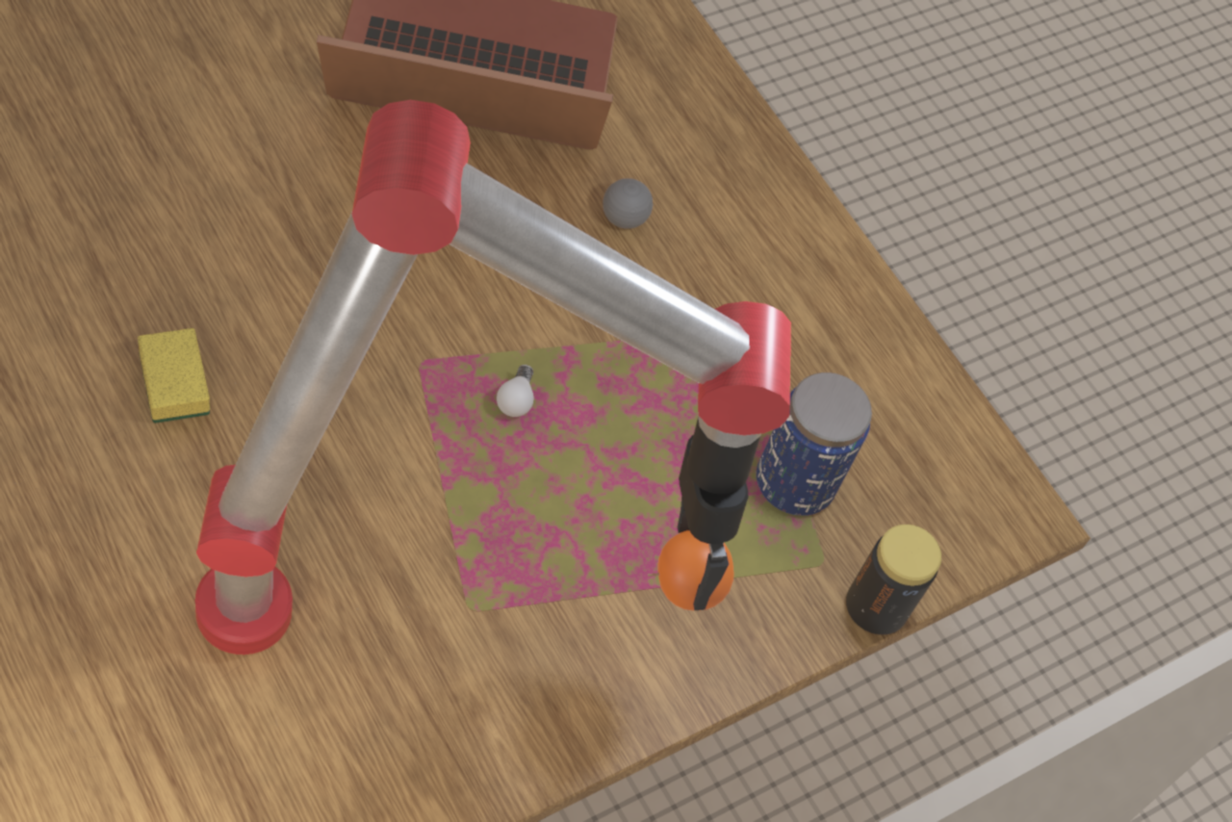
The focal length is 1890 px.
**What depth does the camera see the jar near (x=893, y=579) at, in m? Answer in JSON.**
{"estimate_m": 1.83}

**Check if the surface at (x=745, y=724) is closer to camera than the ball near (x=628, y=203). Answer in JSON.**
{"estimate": false}

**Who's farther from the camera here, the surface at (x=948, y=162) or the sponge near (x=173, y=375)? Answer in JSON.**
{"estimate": "surface at (x=948, y=162)"}

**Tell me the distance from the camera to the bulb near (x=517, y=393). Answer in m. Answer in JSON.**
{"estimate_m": 1.96}

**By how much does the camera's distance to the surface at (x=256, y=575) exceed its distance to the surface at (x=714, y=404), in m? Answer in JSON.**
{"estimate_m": 0.27}

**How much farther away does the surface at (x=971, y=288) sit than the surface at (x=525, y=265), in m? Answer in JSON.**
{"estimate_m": 2.01}

